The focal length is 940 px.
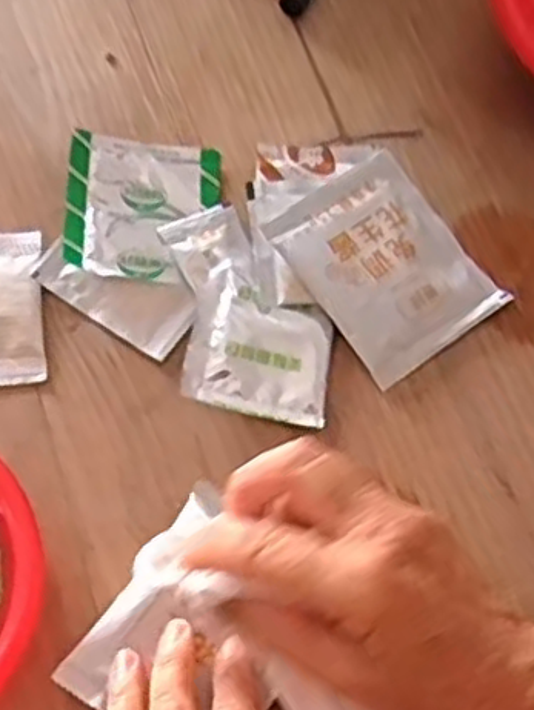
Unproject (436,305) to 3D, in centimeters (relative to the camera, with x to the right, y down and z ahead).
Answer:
(7.8, -2.2, 44.8)

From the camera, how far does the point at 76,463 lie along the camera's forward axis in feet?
1.357

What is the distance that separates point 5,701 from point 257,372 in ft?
0.588

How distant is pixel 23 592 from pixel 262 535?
0.117m

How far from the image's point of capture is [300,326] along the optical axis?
441 mm

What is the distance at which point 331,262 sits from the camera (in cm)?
44.3

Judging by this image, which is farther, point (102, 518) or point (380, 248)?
point (380, 248)

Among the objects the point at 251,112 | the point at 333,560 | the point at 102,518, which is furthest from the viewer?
the point at 251,112

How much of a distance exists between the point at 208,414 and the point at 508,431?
135 millimetres

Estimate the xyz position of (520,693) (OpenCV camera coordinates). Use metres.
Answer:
(0.084, 0.112, 0.308)

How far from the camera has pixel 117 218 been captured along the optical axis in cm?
45.3

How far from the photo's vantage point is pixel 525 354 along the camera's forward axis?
1.471 ft

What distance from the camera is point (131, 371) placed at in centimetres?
43.2

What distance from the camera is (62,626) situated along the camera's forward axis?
1.254 ft

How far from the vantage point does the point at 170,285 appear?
44.5cm

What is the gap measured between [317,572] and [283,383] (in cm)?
13.1

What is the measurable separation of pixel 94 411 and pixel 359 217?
0.506 ft

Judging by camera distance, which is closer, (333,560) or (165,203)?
(333,560)

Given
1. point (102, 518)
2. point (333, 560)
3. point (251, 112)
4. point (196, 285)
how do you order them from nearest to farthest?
point (333, 560) → point (102, 518) → point (196, 285) → point (251, 112)

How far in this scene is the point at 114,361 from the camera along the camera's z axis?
0.433 meters

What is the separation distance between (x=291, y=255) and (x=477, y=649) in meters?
0.205

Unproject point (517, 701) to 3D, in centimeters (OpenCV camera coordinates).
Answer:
(8.3, 11.5, 30.7)
